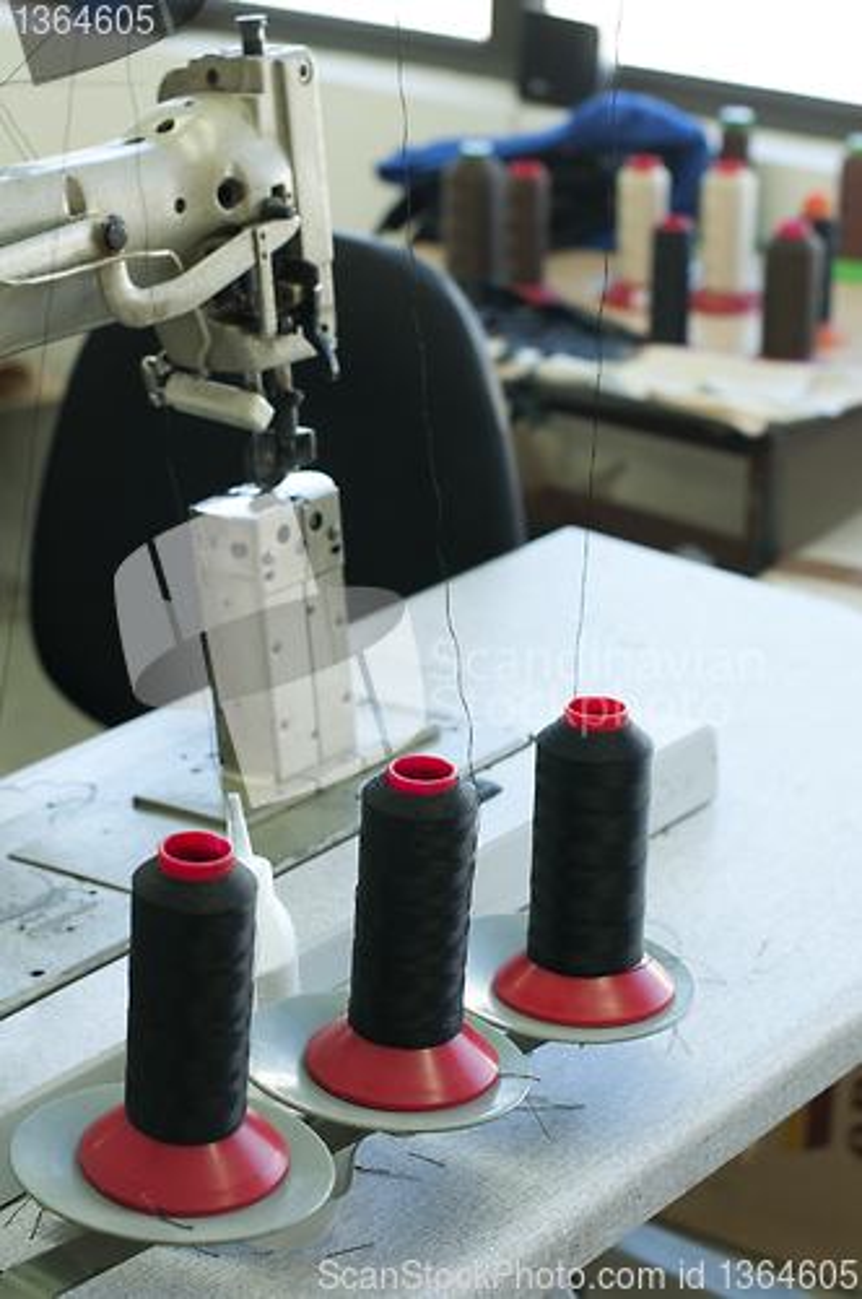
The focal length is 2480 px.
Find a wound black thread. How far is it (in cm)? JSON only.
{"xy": [190, 1004], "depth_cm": 118.7}
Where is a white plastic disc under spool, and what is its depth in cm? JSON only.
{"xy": [112, 1219], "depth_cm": 117.9}
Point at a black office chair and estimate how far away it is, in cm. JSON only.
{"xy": [203, 458], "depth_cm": 209.1}
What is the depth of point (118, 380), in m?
2.166
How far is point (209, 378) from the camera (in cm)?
156.0
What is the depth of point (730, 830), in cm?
163.7
